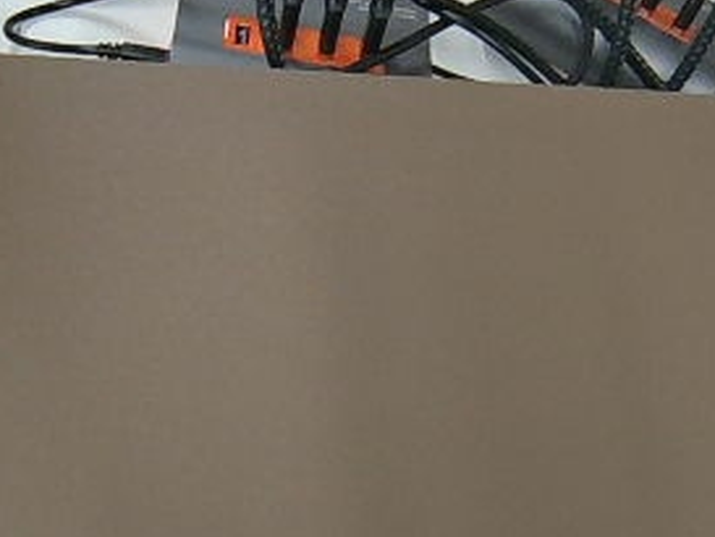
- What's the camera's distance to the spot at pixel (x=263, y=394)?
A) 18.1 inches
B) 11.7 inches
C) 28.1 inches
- B
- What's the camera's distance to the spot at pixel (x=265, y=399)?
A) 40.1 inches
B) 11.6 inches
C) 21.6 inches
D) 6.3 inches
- B
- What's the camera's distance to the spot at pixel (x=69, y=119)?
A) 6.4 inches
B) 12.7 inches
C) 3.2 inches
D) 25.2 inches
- B
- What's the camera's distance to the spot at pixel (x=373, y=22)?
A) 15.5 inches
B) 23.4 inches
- A
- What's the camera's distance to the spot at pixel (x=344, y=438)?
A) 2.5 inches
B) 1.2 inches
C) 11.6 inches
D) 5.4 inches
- C
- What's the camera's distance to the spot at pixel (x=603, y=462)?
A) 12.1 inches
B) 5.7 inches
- A
